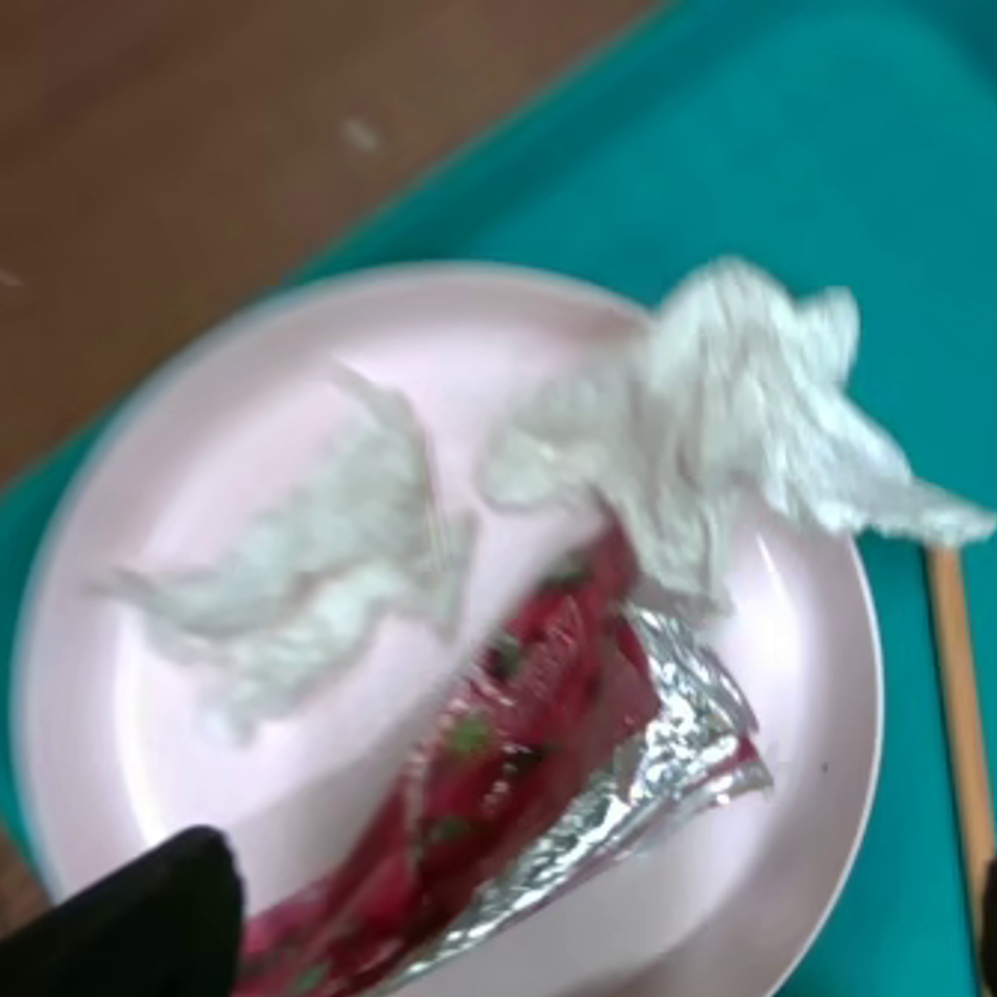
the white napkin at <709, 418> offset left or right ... 1.9cm right
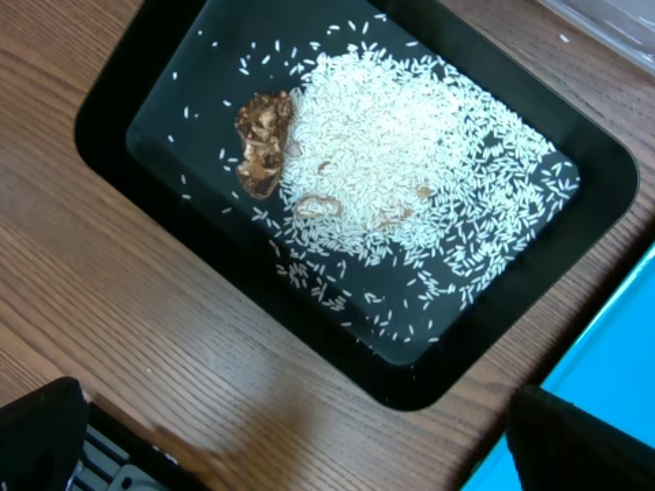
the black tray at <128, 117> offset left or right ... 11.2cm left
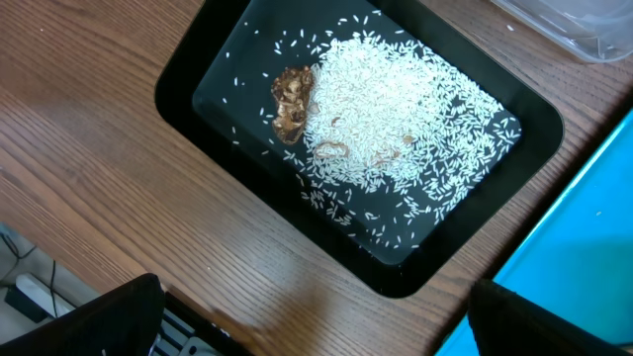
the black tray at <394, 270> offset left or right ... 6.9cm right
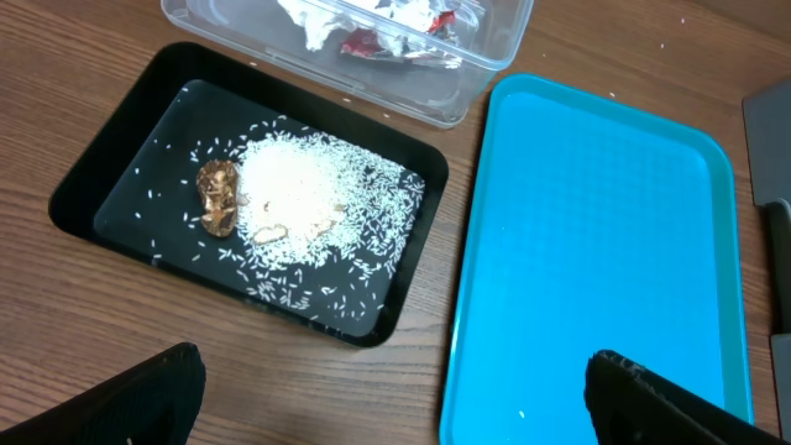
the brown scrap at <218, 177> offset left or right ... 14.6cm left
